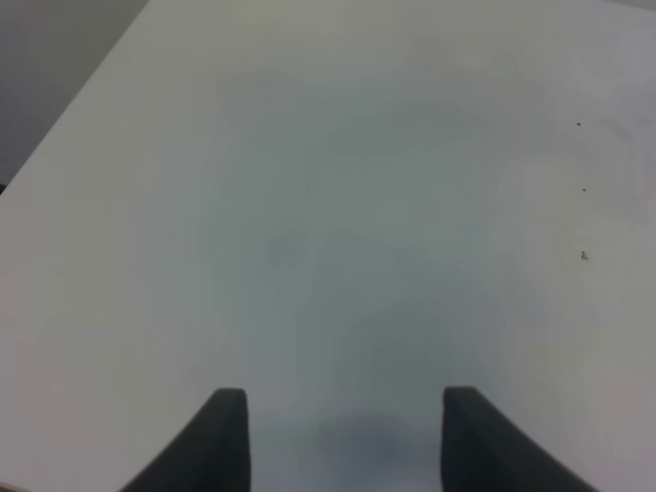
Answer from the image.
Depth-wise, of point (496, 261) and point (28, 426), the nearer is point (28, 426).
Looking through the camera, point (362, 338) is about 43 cm away.
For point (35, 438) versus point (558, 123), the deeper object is point (558, 123).
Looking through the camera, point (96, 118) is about 54 cm away.
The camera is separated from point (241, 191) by 50 cm.
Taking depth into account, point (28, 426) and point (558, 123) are 47 cm apart.
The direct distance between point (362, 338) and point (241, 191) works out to 16 cm.
